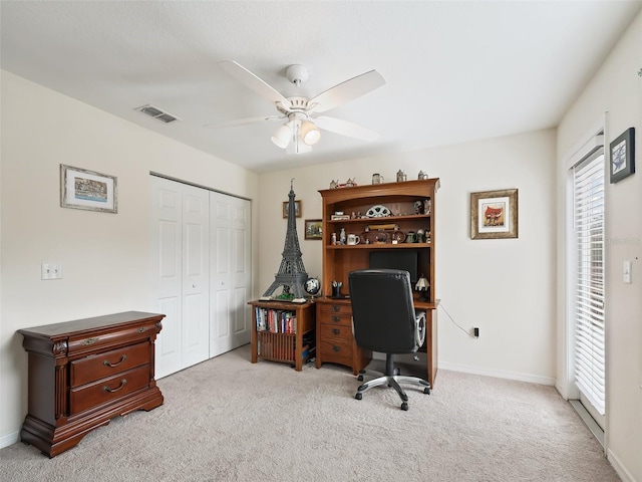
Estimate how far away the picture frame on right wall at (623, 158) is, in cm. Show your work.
Opposite edges: (633, 127), (610, 183)
True span ≈ 32.7 cm
Span in the image = √((633 - 610)² + (183 - 127)²) = 61 px
Focal length ≈ 320 px
Depth = focal length · true span / span in the image = 320 · 32.7 / 61 = 171.5 cm
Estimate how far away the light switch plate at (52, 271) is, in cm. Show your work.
Opposite edges: (41, 271), (61, 271)
True span ≈ 15.3 cm
Span in the image = 61 - 41 = 20 px
Depth = focal length · true span / span in the image = 320 · 15.3 / 20 = 244.8 cm
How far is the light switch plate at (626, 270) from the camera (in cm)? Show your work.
Opposite edges: (627, 260), (627, 283)
True span ≈ 12.2 cm
Span in the image = 283 - 260 = 23 px
Depth = focal length · true span / span in the image = 320 · 12.2 / 23 = 169.7 cm
